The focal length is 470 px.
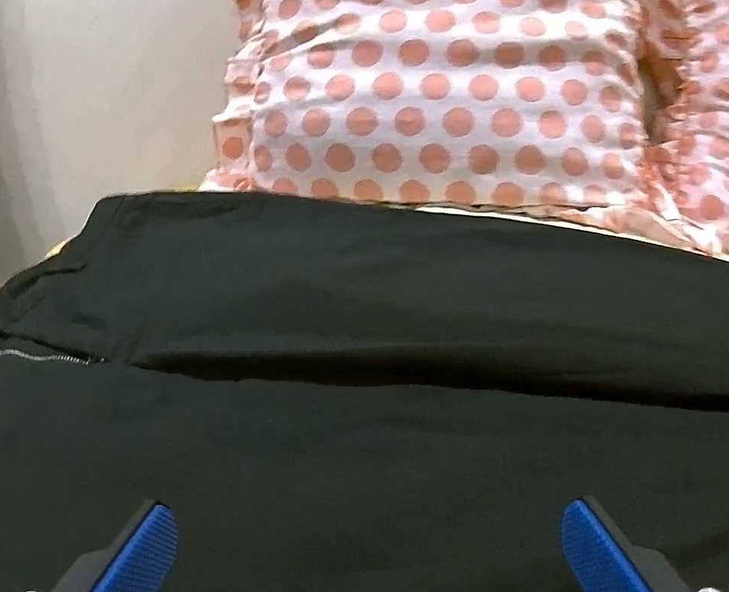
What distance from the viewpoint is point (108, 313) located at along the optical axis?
0.841 ft

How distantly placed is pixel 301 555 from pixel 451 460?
0.067 m

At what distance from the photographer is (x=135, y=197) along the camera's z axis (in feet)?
1.411

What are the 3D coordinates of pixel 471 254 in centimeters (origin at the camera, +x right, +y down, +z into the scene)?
(7.1, -2.9, 31.0)

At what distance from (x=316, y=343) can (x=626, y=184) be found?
14.39 inches

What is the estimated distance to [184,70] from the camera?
0.551 metres

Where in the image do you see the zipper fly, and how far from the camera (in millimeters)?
(32, 357), 233 millimeters

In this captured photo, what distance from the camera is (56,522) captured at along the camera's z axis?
13.3 centimetres

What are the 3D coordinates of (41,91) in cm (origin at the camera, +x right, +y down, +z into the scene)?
(-51.4, -35.8, 57.2)

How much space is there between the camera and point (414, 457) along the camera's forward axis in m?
0.166

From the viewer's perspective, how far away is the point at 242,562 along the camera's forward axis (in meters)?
0.125

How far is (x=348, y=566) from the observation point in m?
0.124

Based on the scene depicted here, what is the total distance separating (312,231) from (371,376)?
6.55 inches

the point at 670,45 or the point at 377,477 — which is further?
the point at 670,45

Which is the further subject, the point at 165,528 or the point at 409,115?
the point at 409,115

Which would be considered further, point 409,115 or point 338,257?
point 409,115

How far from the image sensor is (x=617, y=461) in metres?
0.156

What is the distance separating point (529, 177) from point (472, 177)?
0.054 m
